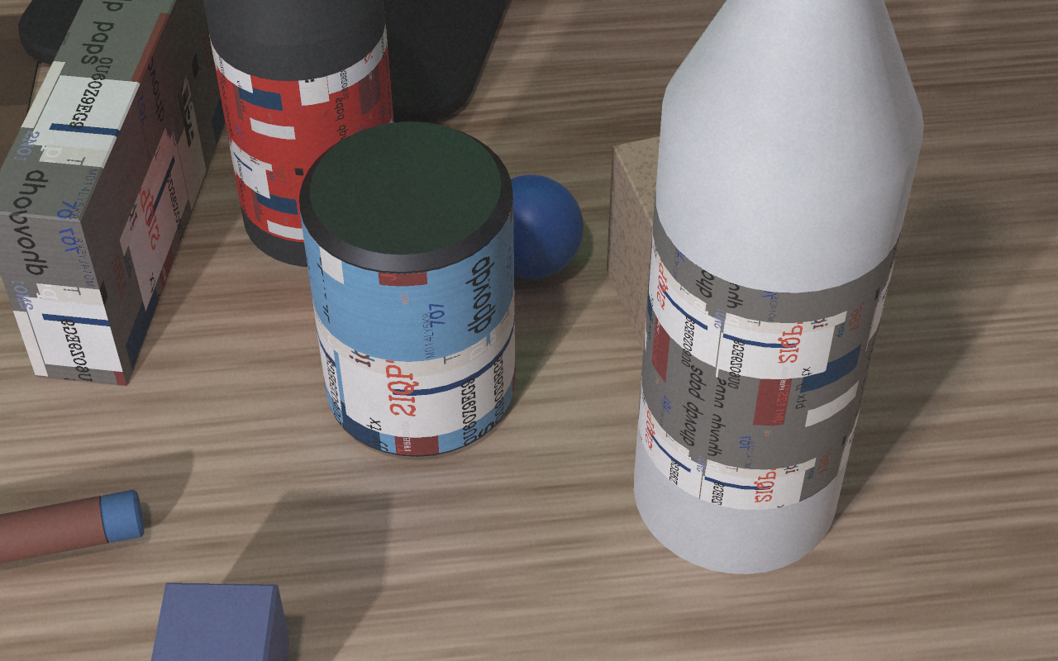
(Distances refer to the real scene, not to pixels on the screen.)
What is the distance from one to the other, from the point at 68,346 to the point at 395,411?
13.5 cm

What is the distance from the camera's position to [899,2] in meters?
0.826

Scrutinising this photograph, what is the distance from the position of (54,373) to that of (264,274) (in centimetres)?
9.5

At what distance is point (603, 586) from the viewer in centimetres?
60.7

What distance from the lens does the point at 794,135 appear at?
461mm

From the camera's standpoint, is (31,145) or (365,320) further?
(31,145)

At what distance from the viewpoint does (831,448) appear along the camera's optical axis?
568 millimetres

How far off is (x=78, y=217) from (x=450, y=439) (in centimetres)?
15.7

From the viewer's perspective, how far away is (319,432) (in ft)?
2.141

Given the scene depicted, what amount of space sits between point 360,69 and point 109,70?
97mm

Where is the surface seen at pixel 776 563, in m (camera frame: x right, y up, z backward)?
(0.089, -0.084, -0.608)

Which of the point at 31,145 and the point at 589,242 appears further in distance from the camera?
the point at 589,242

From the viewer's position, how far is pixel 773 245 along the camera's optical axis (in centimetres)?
48.3

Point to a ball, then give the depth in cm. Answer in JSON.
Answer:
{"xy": [544, 226], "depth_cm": 67.5}

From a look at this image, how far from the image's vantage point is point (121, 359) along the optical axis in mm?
658

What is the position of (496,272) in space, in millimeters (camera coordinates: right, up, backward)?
(-11, 20, -588)

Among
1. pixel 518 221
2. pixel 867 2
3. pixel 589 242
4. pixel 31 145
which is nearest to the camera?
pixel 867 2

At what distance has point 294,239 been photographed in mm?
698
